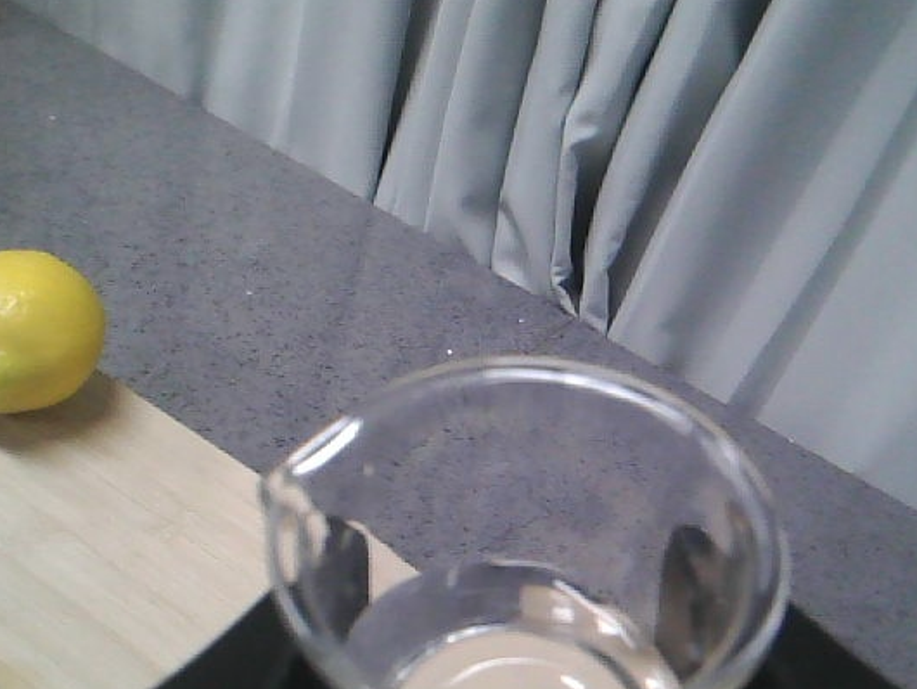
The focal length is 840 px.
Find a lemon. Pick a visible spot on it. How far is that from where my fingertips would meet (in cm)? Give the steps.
Where the fingertips would meet: pixel (530, 589), depth: about 11.7 cm
Lemon: pixel (32, 309), depth: about 33.2 cm
Ahead = object depth - fingertip depth = 33.2 - 11.7 = 21.5 cm
Right of the fingertips: about -19.3 cm
Down from the fingertips: about -5.1 cm
Total distance = sqrt(ahead^2 + right^2 + down^2) = sqrt(21.5^2 + (-19.3)^2 + (-5.1)^2) = 29.3 cm
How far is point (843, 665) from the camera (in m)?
0.08
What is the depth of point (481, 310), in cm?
62.9
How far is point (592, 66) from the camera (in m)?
0.58
